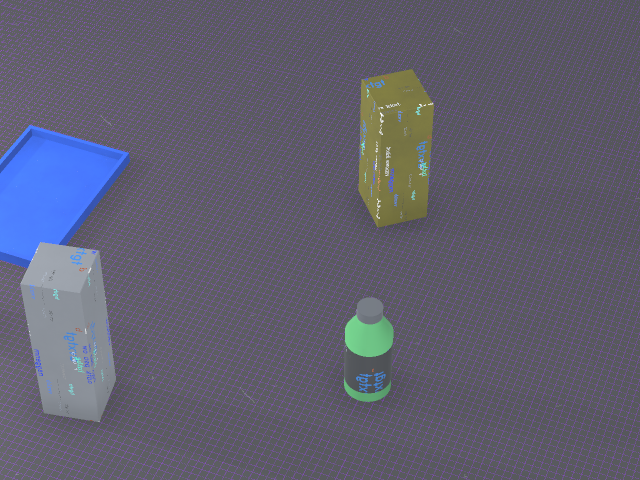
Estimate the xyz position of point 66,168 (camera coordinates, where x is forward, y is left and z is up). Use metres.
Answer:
(2.152, 0.345, 0.097)

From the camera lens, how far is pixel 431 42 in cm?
236.6

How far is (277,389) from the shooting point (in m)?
1.87

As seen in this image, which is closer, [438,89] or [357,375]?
[357,375]

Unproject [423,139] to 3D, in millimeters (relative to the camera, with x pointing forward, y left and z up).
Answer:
(1991, -130, 127)

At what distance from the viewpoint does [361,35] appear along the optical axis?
7.802 feet

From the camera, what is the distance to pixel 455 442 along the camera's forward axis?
1813mm

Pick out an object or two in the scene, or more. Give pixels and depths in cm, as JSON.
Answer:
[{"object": "bottle", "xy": [368, 352], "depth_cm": 179.8}]

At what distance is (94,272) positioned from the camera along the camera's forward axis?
5.665ft

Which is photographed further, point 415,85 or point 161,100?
point 161,100

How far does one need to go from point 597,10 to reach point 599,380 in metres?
0.76

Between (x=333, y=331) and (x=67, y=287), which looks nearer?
(x=67, y=287)

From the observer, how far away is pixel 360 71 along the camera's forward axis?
231.4 cm

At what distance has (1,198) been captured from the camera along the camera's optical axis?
210.8 cm

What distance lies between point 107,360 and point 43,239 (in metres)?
0.28

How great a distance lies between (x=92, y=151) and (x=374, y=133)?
1.392ft

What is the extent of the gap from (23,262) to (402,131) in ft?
1.67

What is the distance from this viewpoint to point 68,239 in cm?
205.0
